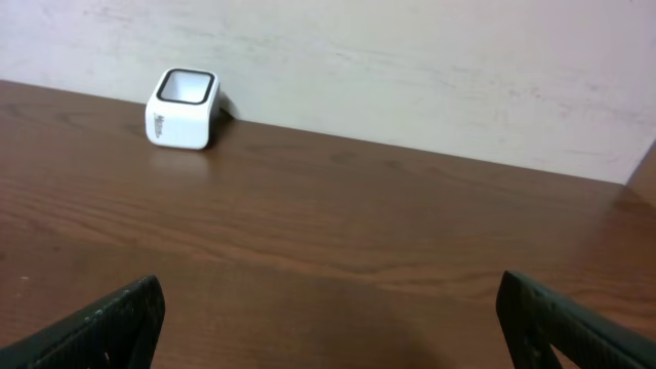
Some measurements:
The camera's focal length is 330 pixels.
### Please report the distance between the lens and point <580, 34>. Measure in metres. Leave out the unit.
0.507

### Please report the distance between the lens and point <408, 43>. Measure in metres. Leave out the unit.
0.529

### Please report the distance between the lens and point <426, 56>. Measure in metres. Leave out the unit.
0.537

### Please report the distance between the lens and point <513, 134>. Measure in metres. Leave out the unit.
0.592

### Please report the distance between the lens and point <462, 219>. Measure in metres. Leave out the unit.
0.438

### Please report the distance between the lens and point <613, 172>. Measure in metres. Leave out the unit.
0.614

